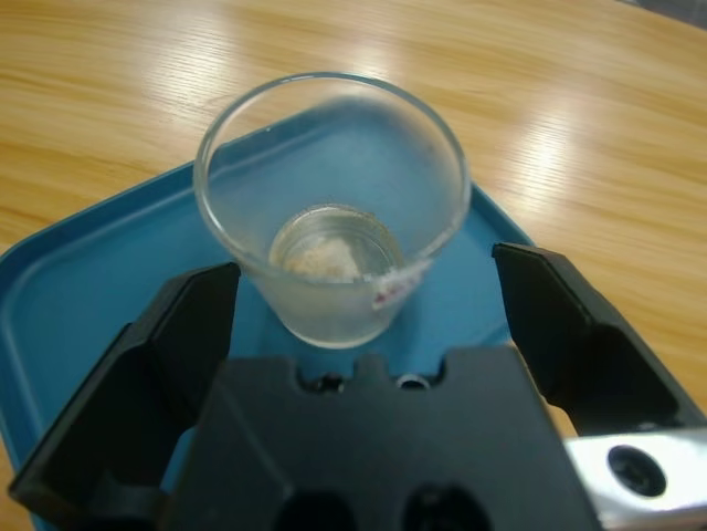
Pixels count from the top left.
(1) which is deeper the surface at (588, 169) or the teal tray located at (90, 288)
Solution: The surface at (588, 169)
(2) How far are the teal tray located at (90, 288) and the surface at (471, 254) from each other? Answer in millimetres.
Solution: 191 mm
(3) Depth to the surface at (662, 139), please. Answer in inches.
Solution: 8.8 in
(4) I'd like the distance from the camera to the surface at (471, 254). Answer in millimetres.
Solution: 177 mm
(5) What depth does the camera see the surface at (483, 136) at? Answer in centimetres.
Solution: 21.3 cm
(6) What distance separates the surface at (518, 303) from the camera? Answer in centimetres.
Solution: 10.1 cm
